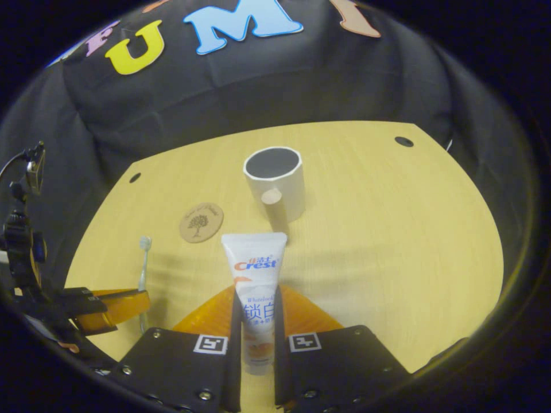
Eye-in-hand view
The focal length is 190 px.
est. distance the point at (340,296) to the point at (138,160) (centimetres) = 94
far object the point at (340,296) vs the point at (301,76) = point at (301,76)
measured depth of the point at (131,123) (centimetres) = 52
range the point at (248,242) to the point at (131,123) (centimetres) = 82
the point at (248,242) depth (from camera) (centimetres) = 13
